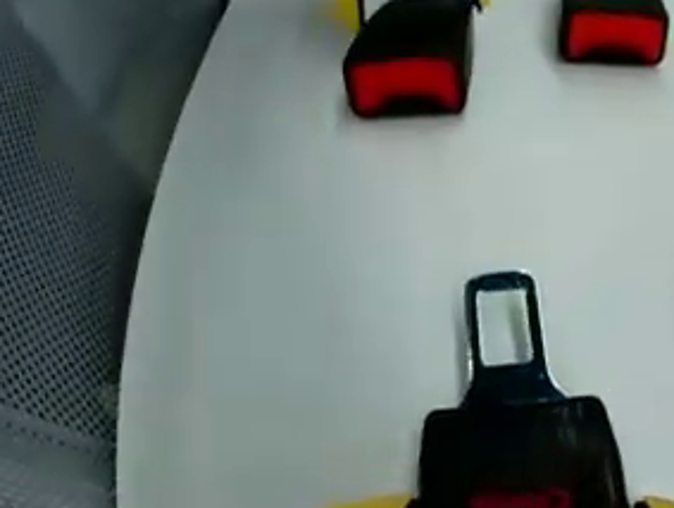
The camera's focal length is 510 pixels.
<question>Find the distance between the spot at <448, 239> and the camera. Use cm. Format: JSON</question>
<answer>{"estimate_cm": 17.7}</answer>
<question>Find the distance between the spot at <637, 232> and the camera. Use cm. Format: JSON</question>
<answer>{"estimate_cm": 15.5}</answer>
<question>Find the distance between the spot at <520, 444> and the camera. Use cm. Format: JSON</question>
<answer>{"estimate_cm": 10.6}</answer>
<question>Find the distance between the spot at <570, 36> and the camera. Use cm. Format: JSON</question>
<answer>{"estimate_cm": 19.7}</answer>
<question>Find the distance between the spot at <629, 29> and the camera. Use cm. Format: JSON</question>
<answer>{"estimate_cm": 18.3}</answer>
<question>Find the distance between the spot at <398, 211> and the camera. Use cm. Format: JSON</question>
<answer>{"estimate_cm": 19.0}</answer>
